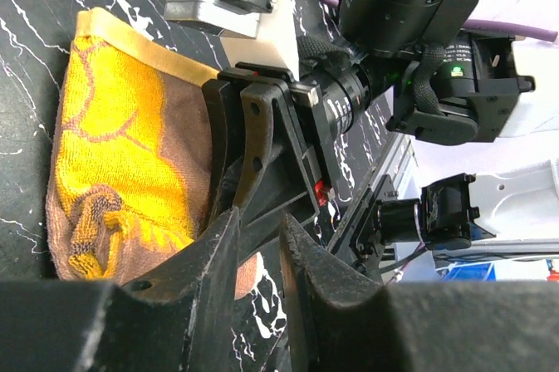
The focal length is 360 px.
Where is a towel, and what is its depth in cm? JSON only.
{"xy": [130, 155], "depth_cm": 20.3}
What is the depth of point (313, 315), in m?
0.072
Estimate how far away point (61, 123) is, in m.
0.177
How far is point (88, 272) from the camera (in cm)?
18.1
